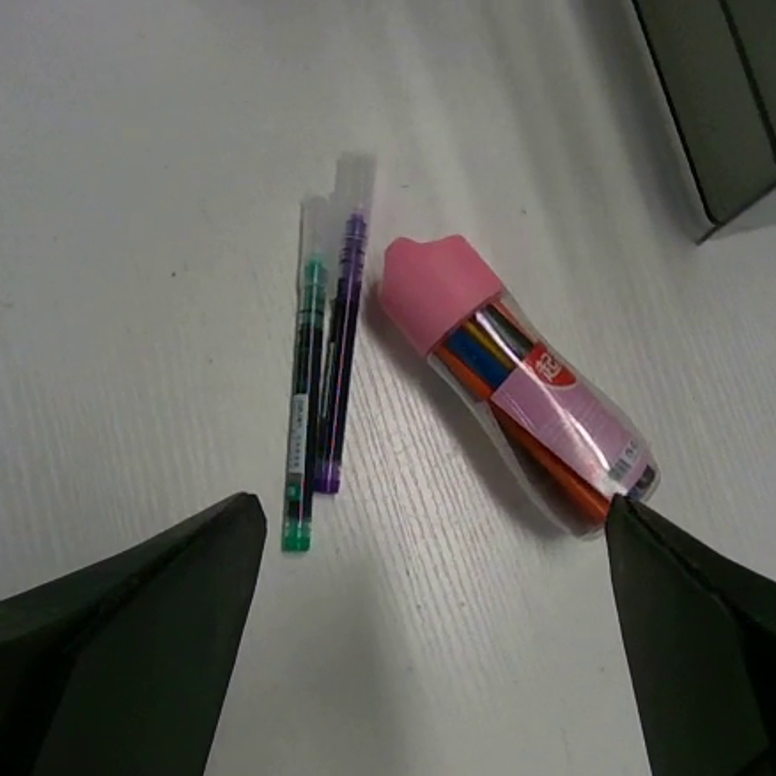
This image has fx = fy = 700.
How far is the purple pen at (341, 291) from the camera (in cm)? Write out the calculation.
True span ≈ 14.3 cm
Edges: (318, 491), (357, 154)
Span in pixels = √((357 − 318)² + (491 − 154)²) = 339 px
Distance = focal length × true span ÷ span in pixels = 700 × 14.3 ÷ 339 = 29.5 cm
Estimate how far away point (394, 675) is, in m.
0.262
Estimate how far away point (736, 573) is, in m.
0.101
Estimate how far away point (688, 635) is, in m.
0.098
